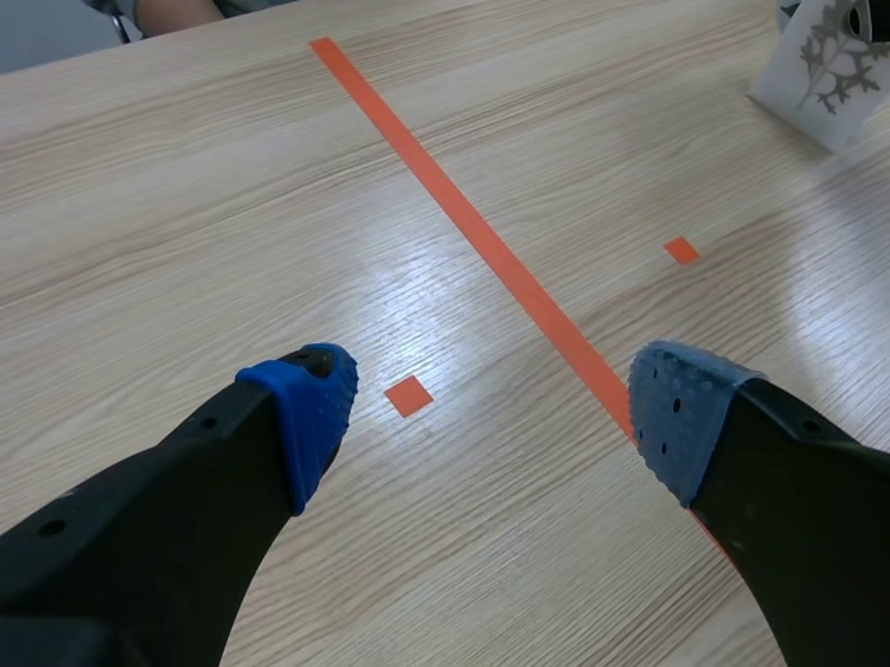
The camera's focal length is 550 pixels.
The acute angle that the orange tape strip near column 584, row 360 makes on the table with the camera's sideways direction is 57 deg.
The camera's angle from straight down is 29 deg.
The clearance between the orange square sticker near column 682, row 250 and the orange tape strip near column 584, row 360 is 0.09 m.
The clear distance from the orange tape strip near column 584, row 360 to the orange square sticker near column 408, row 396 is 0.08 m.
